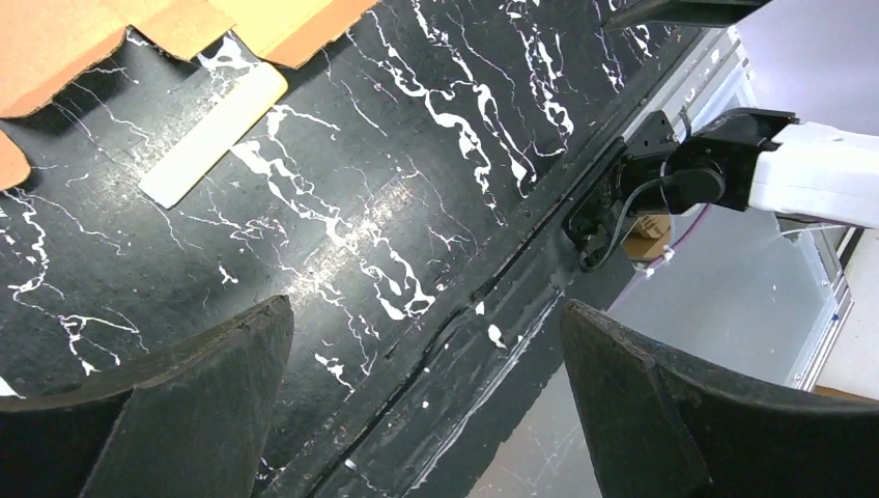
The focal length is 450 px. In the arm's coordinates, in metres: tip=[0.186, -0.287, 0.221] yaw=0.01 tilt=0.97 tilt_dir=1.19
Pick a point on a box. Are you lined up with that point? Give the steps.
Box: at (62, 35)
Where the gripper would land if it went straight down: (291, 274)
Error right in the image: about -0.133 m
Error up in the image: about 0.143 m
Image right, in the arm's axes = (cos(yaw), sin(yaw)) = (cos(0.01), sin(0.01)) = (1.000, 0.010)
Image up, in the arm's axes = (-sin(yaw), cos(yaw)) = (-0.010, 1.000)
Move = error right * image right + error up * image up = -0.133 * (1.000, 0.010) + 0.143 * (-0.010, 1.000) = (-0.134, 0.142) m
Goal = tip + move = (0.186, -0.287) + (-0.134, 0.142) = (0.052, -0.145) m
Length of the move = sqrt((-0.134)^2 + 0.142^2) = 0.195 m
Lined up (within 0.02 m)? 0.195 >= 0.02, so no
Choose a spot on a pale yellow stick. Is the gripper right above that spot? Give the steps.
Pale yellow stick: at (199, 149)
Where the gripper would land if it went straight down: (291, 274)
Error right in the image: about -0.061 m
Error up in the image: about 0.084 m
Image right, in the arm's axes = (cos(yaw), sin(yaw)) = (cos(0.01), sin(0.01)) = (1.000, 0.010)
Image up, in the arm's axes = (-sin(yaw), cos(yaw)) = (-0.010, 1.000)
Move = error right * image right + error up * image up = -0.061 * (1.000, 0.010) + 0.084 * (-0.010, 1.000) = (-0.062, 0.083) m
Goal = tip + move = (0.186, -0.287) + (-0.062, 0.083) = (0.124, -0.204) m
Length of the move = sqrt((-0.062)^2 + 0.083^2) = 0.104 m
Lined up (within 0.02 m)? 0.104 >= 0.02, so no
